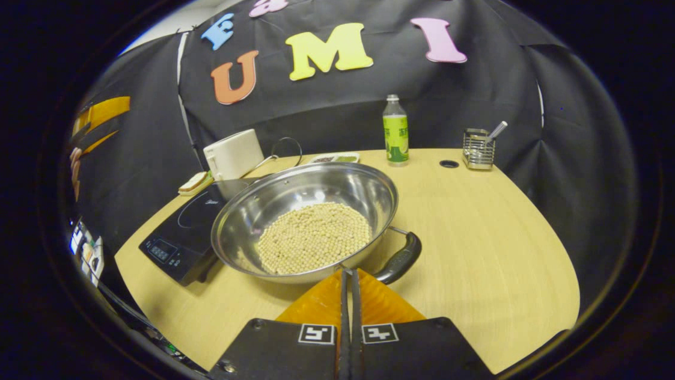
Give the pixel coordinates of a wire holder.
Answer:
[478, 149]

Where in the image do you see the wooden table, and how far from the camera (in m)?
[489, 264], 0.165 m

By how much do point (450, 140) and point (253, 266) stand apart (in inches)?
30.03

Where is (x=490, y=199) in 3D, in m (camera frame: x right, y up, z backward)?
(0.284, -0.018, -0.278)

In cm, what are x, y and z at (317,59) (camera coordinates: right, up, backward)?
(-8.9, 60.8, -61.4)

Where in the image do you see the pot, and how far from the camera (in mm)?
[306,219], 315 mm

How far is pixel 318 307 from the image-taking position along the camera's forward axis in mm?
91

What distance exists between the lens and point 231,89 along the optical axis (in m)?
0.705

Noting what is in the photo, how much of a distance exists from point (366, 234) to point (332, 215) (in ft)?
0.246

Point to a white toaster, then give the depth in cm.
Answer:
(234, 154), 56.5 cm

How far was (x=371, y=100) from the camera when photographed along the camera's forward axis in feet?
2.119

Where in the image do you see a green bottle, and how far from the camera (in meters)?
[395, 132], 0.436 meters

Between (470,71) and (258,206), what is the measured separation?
85.8 cm

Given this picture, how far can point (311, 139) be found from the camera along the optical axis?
781 mm

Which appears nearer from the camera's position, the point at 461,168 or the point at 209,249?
the point at 209,249

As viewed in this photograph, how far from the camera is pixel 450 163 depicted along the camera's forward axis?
448 mm

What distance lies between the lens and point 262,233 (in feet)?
0.974

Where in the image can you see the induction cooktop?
[180,231]

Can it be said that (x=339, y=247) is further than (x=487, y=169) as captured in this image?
No

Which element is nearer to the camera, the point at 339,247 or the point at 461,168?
the point at 339,247

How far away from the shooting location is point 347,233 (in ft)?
0.889

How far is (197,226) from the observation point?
11.42 inches

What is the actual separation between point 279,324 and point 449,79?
0.829 m
